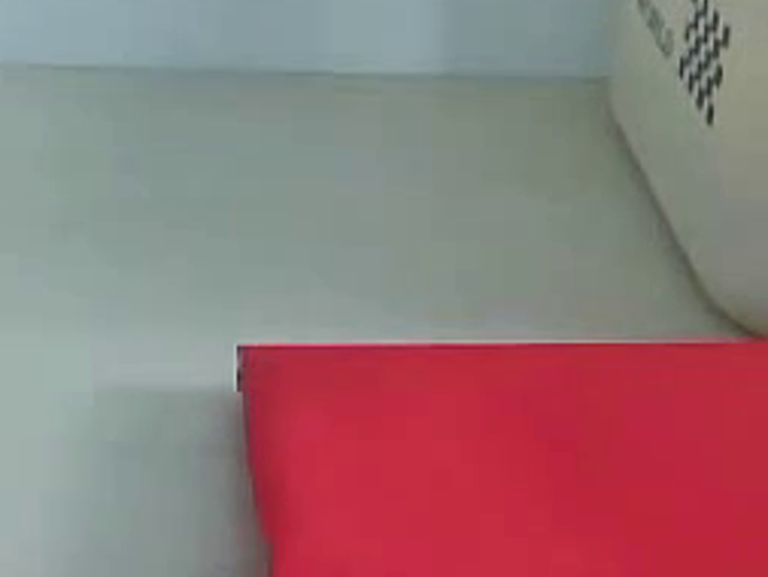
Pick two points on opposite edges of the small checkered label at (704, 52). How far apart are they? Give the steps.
Real span ~ 3.7 cm
Edges: (695, 107), (713, 0)
Apparent span = sqrt((713 - 695)**2 + (107 - 0)**2) = 109 px
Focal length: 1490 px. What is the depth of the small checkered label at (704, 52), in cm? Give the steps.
Distance from the camera = focal length * real span / apparent span = 1490 * 3.7 / 109 = 50.6 cm
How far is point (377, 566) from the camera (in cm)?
37.6
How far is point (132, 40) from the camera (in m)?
0.668
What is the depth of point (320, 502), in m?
0.394
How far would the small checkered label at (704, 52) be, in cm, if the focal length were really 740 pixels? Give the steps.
Distance from the camera = focal length * real span / apparent span = 740 * 3.7 / 109 = 25.1 cm
